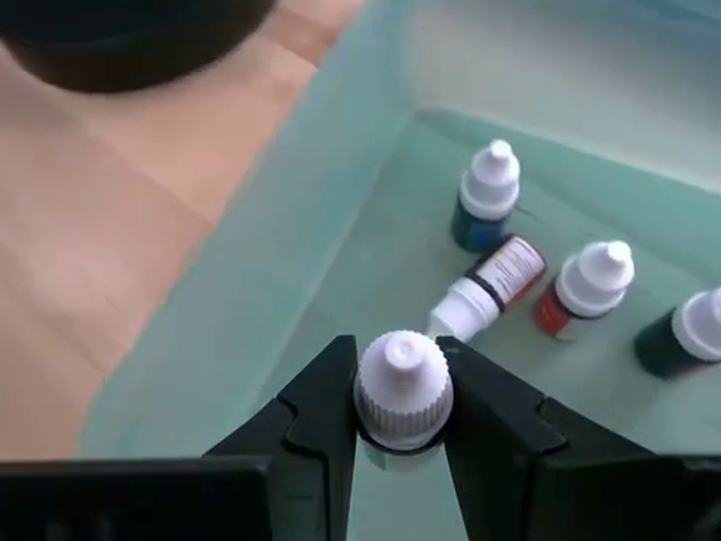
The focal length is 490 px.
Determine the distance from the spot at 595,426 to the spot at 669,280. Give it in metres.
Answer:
~0.136 metres
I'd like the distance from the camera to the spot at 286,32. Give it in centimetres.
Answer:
~23.9 centimetres
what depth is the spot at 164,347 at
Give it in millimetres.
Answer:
~177 millimetres
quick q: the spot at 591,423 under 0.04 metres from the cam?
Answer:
No
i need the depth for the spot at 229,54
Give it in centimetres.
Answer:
~23.5 centimetres
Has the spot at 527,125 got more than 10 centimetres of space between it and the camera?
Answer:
Yes
